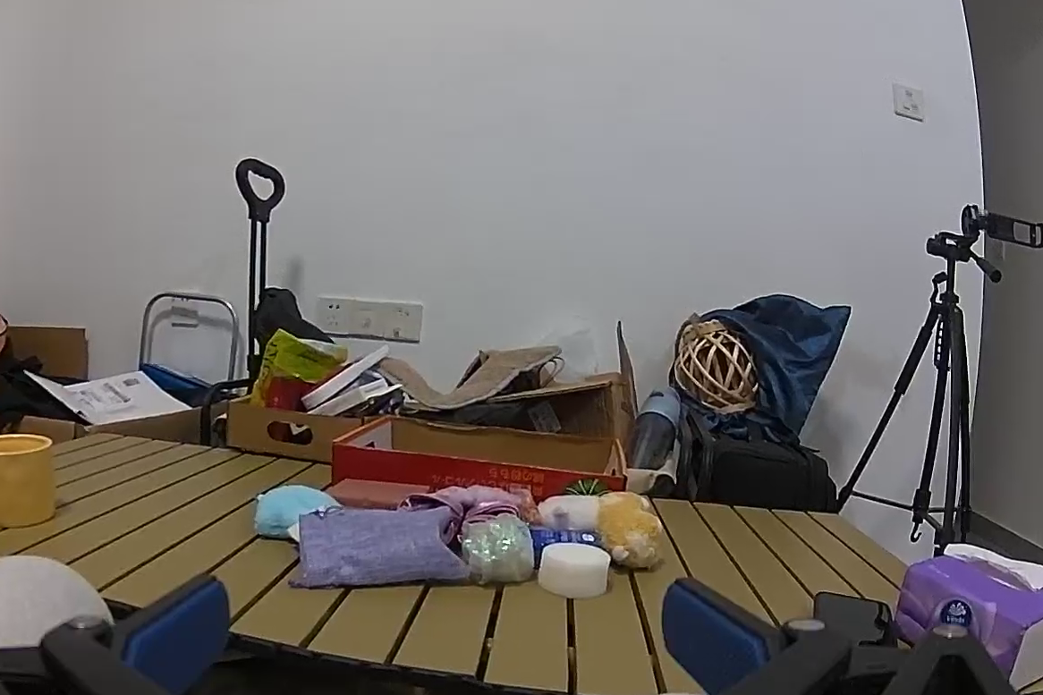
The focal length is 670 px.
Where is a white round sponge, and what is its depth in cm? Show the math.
Location: (572, 569)
Edges: (539, 566), (607, 574)
Size in the image = √((607 − 539)² + (574 − 566)²) = 68 px
True size ≈ 5.8 cm
Distance = focal length × true size ÷ size in the image = 670 × 5.8 ÷ 68 = 57.1 cm
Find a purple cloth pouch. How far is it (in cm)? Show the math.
Location: (348, 548)
Edges: (300, 548), (446, 545)
Size in the image = √((446 − 300)² + (548 − 545)²) = 146 px
True size ≈ 12.2 cm
Distance = focal length × true size ÷ size in the image = 670 × 12.2 ÷ 146 = 56.0 cm
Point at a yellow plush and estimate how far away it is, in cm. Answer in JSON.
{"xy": [631, 532], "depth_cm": 60.1}
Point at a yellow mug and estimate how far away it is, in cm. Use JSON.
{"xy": [15, 492], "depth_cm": 55.4}
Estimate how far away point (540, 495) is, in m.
0.71
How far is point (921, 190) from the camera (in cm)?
124.1
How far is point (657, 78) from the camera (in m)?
1.34
